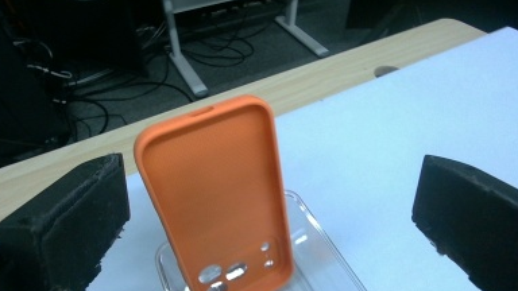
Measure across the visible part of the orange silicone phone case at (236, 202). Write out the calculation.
Physical span ≈ 7.5 cm
Edges: (165, 227), (283, 187)
Span in the image = √((283 − 165)² + (227 − 187)²) = 125 px
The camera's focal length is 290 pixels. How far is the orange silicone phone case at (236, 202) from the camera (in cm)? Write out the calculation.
Depth = focal length × physical span ÷ span in the image = 290 × 7.5 ÷ 125 = 17.4 cm
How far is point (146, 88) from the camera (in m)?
1.471
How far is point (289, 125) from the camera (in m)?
0.345
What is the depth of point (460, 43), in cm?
49.7
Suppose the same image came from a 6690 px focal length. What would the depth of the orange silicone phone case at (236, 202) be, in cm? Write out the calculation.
Depth = focal length × physical span ÷ span in the image = 6690 × 7.5 ÷ 125 = 401.4 cm
